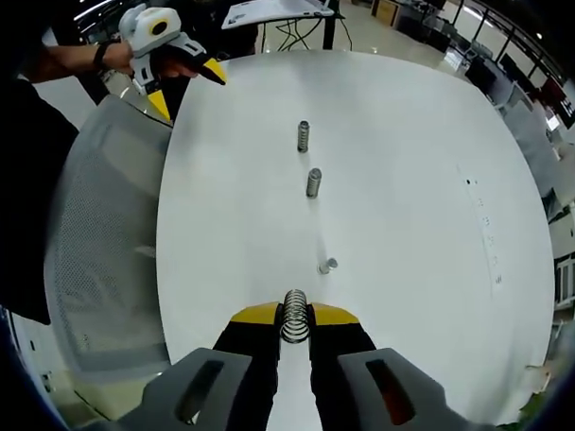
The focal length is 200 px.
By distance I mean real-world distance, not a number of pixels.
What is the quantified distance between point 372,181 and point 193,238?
0.278 m

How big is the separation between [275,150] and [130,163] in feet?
0.880

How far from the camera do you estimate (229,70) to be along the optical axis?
0.409m

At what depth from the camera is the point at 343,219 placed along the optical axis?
0.266 m

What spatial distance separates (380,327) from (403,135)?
0.337m

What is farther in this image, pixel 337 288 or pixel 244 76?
pixel 244 76

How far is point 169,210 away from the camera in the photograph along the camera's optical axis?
0.278 meters

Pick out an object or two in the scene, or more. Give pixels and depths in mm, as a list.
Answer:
- spring [294,316]: 108 mm

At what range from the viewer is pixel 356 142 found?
311 millimetres

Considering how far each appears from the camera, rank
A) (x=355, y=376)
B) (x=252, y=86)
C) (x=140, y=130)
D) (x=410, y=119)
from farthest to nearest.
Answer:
(x=252, y=86), (x=410, y=119), (x=140, y=130), (x=355, y=376)

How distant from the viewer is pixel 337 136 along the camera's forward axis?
31.5 centimetres

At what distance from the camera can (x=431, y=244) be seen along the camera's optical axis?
24.9cm

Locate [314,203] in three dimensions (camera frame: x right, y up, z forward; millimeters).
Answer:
(37, 16, 275)

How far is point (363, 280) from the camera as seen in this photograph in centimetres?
23.8

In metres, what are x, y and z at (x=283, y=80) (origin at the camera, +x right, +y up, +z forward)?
(-0.011, 0.303, 0.377)

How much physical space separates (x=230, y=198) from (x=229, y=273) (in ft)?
0.352

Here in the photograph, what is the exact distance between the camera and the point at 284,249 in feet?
0.835
